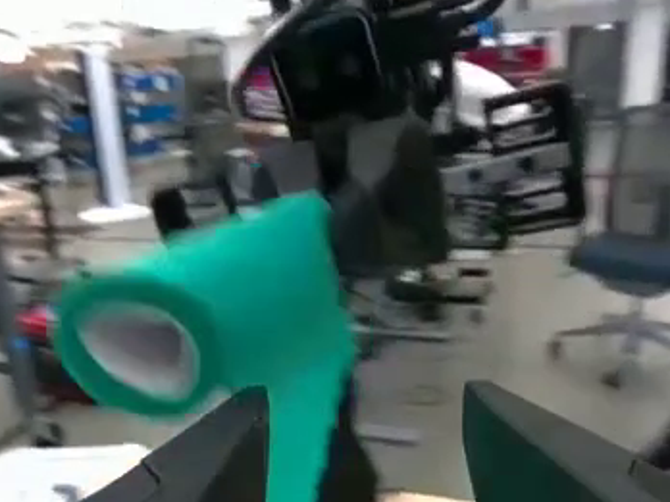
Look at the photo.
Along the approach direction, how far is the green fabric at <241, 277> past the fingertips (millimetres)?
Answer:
43 millimetres
